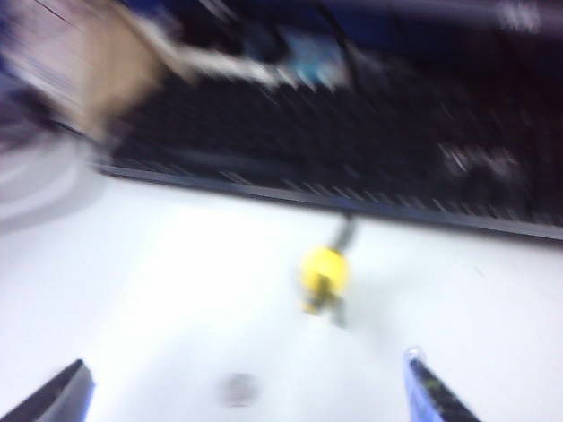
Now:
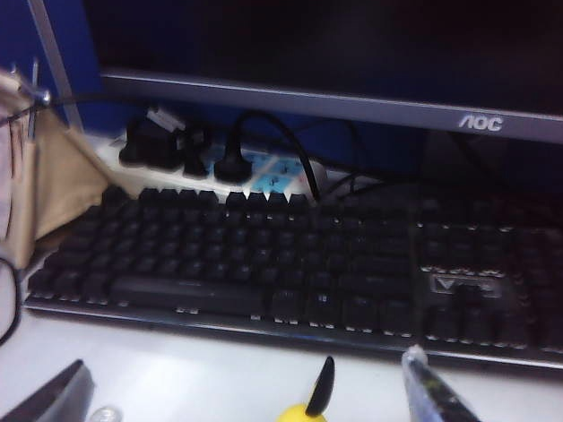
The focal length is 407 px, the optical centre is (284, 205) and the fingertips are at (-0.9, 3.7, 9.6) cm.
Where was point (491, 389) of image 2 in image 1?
[486, 250]
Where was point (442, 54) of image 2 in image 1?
out of view
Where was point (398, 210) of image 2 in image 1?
[430, 99]
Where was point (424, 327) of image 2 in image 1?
[437, 200]
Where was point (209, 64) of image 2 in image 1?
out of view
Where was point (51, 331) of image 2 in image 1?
[126, 192]
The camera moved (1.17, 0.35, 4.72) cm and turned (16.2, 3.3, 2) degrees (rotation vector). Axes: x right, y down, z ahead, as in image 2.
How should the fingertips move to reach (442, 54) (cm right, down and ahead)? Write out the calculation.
Same point in image 1: out of view, so can't triangulate
Depth ≈ 23.2 cm
Right of the camera = (x - centre x) · depth / focal length = (442 - 284) · 23.2 / 407 = 9.0 cm
Down from the camera = (y - centre y) · depth / focal length = (54 - 205) · 23.2 / 407 = -8.6 cm
Offset = (right, down, depth) - fingertips = (9.0, -8.6, 23.2) - (-0.9, 3.7, 9.6) = (9.9, -12.3, 13.6) cm
Between the fingers? no
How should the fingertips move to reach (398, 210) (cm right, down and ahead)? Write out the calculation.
Same point in image 1: (430, 99)
Lens distortion: small
With the camera's turn undone = (430, 99) rotated by (-16.2, -3.3, -2) degrees = (398, 213)
Parallax in y = 213 - 210 = 3 px, too small to triangulate
Depth ≈ 32.2 cm
Right of the camera = (x - centre x) · depth / focal length = (398 - 284) · 32.2 / 407 = 9.0 cm
Down from the camera = (y - centre y) · depth / focal length = (210 - 205) · 32.2 / 407 = 0.4 cm
Offset = (right, down, depth) - fingertips = (9.0, 0.4, 32.2) - (-0.9, 3.7, 9.6) = (9.9, -3.3, 22.6) cm
Between the fingers? no
